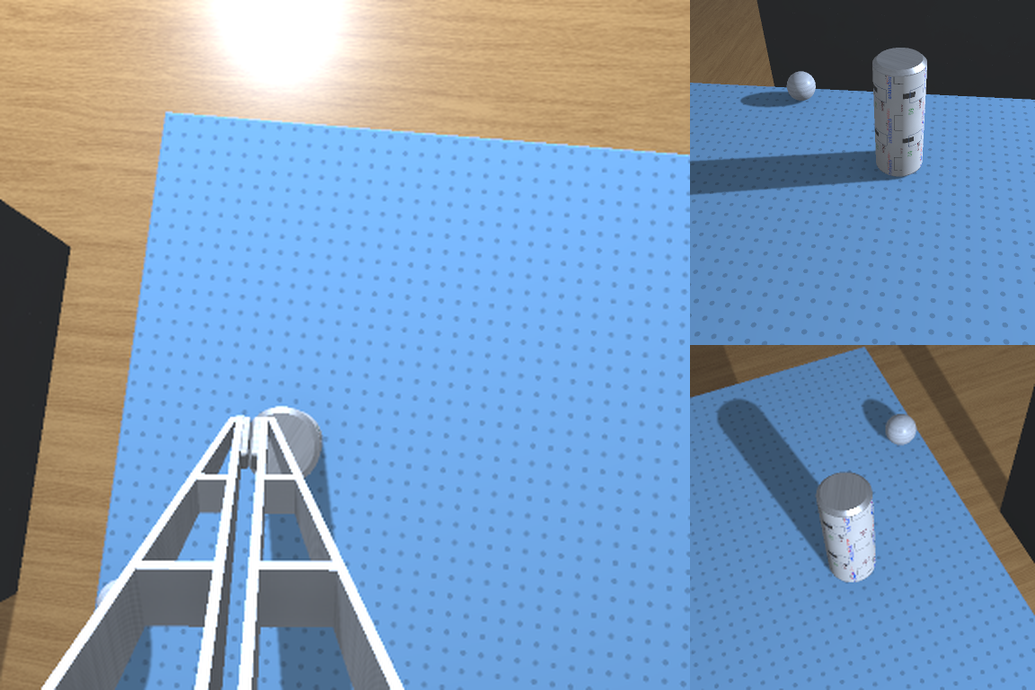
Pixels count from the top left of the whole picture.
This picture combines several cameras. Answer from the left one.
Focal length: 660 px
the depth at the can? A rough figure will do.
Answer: 443 mm
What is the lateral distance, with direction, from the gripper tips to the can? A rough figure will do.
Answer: Right by 15 mm
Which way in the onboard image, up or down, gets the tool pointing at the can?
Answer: Down
